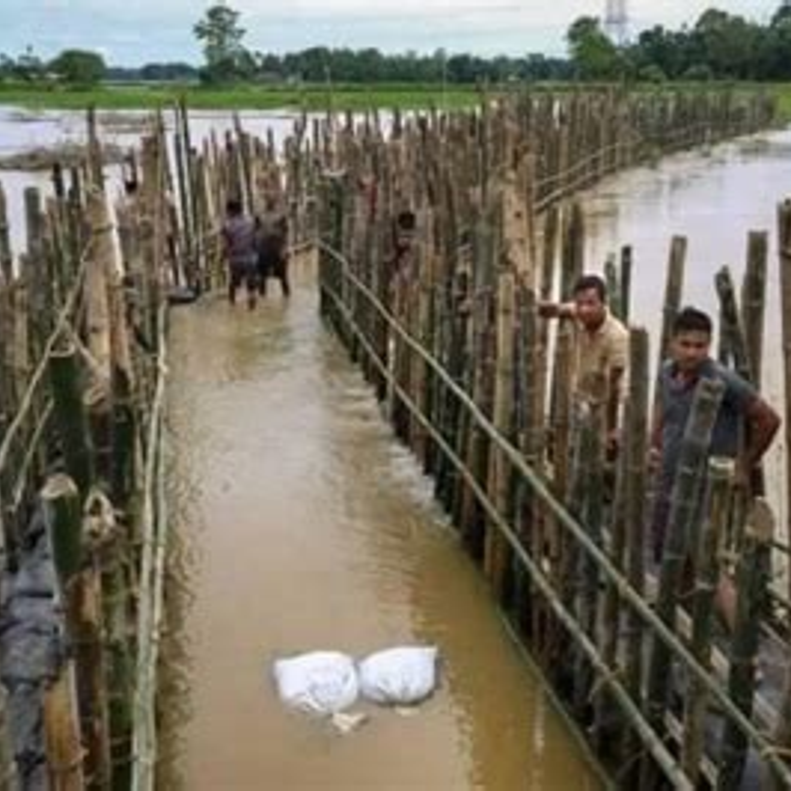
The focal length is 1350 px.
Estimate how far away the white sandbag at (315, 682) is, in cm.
553.9
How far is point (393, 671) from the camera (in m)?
5.602
